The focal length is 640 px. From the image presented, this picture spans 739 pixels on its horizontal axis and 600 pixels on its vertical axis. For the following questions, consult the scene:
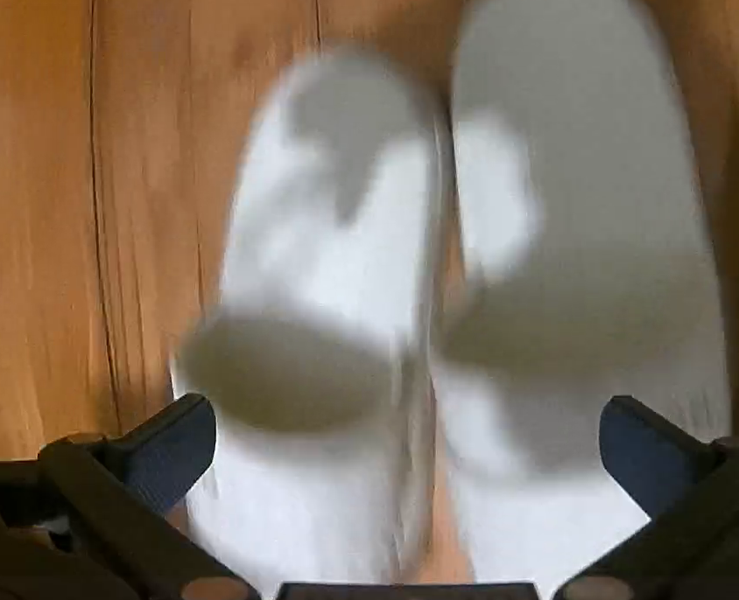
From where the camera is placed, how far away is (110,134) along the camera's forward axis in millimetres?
384

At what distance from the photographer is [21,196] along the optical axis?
0.42m

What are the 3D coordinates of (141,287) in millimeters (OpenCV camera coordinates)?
(-142, -6, 387)

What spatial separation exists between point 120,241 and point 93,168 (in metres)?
0.05

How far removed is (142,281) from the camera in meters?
0.39

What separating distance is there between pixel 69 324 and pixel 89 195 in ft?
0.29

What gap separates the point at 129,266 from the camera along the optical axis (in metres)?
0.39

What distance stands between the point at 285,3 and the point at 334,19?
0.111 feet

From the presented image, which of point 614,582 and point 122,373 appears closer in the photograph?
point 614,582

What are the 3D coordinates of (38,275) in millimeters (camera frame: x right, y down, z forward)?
(-235, -13, 418)

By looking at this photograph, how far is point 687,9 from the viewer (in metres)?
0.28

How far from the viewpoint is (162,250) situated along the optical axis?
1.244 ft

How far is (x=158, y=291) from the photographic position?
0.38 metres

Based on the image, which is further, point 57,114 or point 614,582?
point 57,114

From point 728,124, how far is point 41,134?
433 mm

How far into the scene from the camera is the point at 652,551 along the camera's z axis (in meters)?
0.06

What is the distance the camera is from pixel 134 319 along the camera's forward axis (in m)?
0.39

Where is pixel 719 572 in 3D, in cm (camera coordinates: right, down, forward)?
(3.6, 2.9, 5.6)

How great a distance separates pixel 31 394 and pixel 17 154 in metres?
0.18

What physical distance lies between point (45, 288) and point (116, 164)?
108 millimetres
